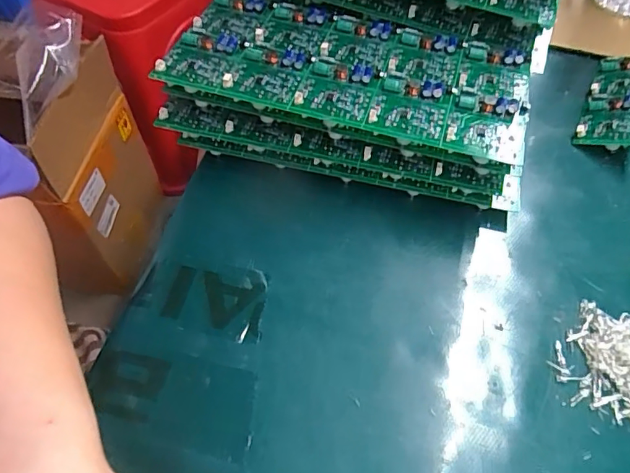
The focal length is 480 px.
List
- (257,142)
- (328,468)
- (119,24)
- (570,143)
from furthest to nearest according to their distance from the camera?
(119,24) > (570,143) > (257,142) > (328,468)

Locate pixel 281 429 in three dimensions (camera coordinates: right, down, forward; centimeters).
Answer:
(-1.6, 9.6, 24.6)

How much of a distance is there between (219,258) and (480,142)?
0.551ft

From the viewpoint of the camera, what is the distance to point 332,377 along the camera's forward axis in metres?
0.260

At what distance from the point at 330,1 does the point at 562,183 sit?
211 mm

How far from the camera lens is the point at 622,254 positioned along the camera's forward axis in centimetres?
29.6

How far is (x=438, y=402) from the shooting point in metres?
0.251

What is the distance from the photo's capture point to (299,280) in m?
0.288

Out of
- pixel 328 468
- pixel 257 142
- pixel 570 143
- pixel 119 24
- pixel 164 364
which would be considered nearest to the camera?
pixel 328 468

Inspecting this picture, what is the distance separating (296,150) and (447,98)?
9.9cm

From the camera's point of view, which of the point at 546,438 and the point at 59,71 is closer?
the point at 546,438

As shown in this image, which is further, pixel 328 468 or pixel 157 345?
pixel 157 345

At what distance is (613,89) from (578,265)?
160mm

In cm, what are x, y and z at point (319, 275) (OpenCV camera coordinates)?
(0.2, 2.3, 29.0)

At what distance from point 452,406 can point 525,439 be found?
39mm

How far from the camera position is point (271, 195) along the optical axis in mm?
324

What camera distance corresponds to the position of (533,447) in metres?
0.242

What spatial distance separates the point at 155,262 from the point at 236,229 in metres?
0.052

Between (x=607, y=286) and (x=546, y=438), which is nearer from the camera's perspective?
(x=546, y=438)

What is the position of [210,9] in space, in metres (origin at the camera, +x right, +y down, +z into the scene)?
(-0.075, -0.162, 0.335)

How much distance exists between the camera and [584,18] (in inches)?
17.00

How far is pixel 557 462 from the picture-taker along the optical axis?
9.40 inches

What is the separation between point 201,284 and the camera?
0.285 m
